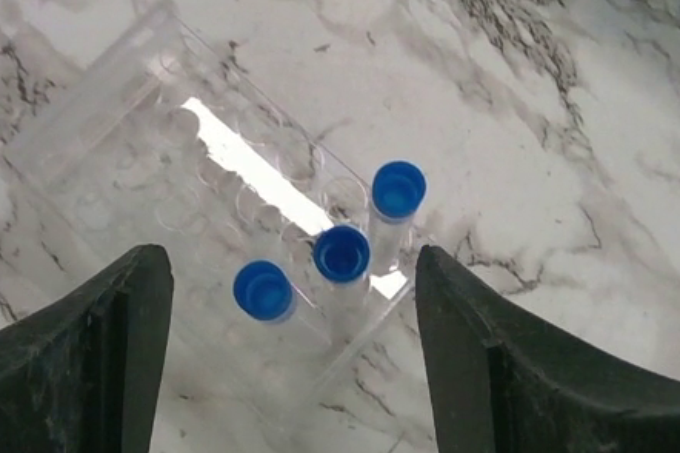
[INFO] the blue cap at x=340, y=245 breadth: 1.3 centimeters
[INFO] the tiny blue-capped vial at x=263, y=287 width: 1.4 centimeters
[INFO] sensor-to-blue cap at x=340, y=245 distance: 15.7 centimeters
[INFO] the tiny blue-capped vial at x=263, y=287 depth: 15.4 centimeters
